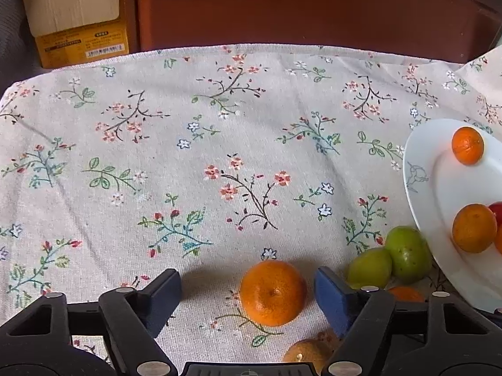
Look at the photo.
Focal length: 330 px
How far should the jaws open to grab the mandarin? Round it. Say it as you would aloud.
Three centimetres.
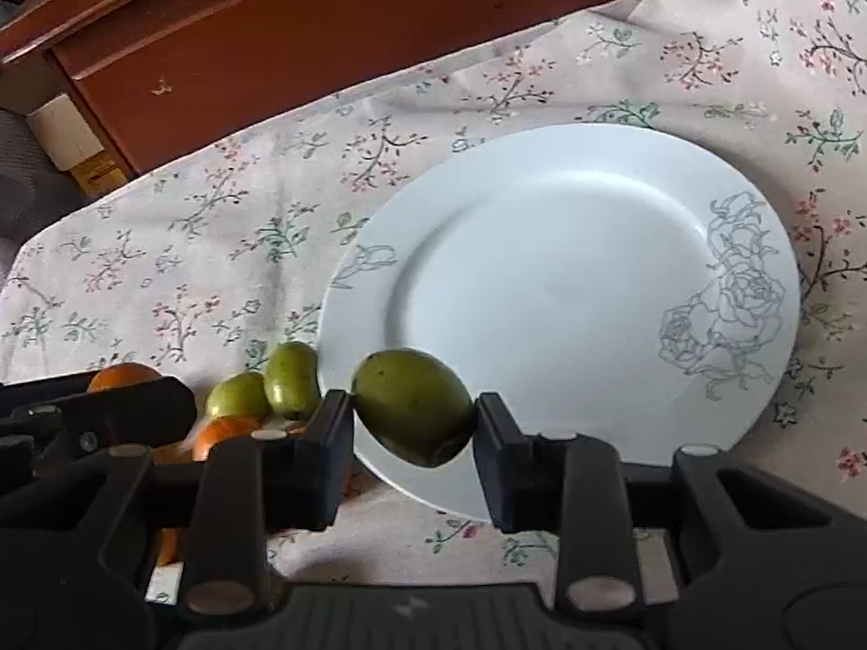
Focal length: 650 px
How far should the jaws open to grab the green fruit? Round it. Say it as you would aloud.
Three centimetres.
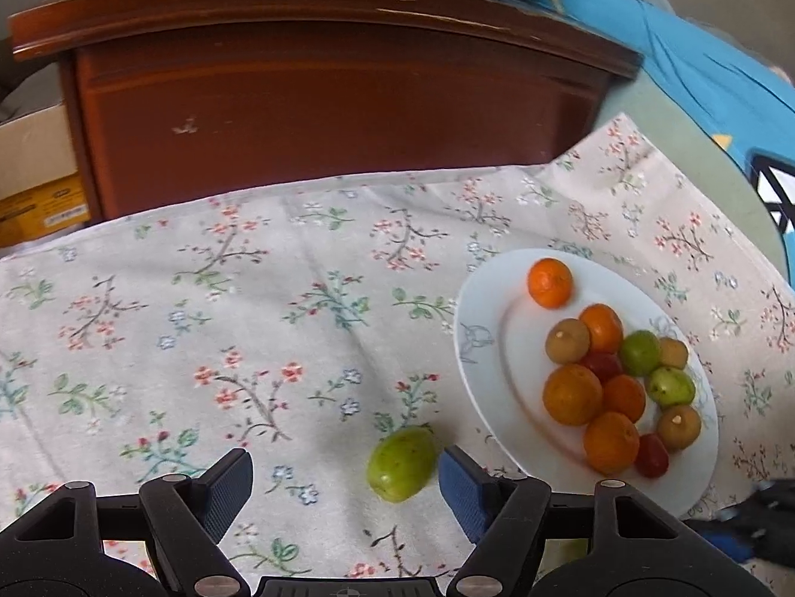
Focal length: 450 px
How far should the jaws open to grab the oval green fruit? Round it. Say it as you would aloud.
Four centimetres.
